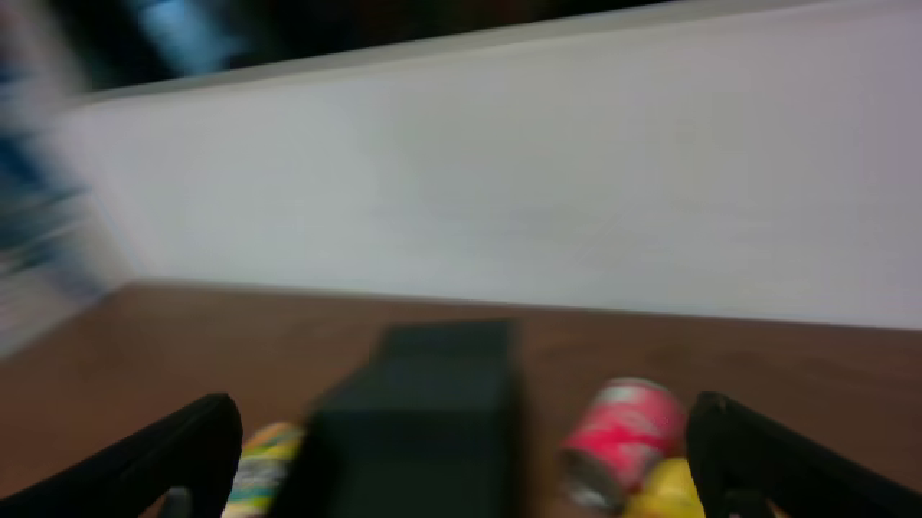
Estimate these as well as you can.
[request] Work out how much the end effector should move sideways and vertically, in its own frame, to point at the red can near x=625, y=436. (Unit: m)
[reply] In gripper coordinates, pointing the fingers straight at the red can near x=625, y=436 calls for a shift of 0.143 m to the right and 0.235 m down.
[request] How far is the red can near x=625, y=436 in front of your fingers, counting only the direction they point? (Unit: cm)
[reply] Around 22.8 cm to go.
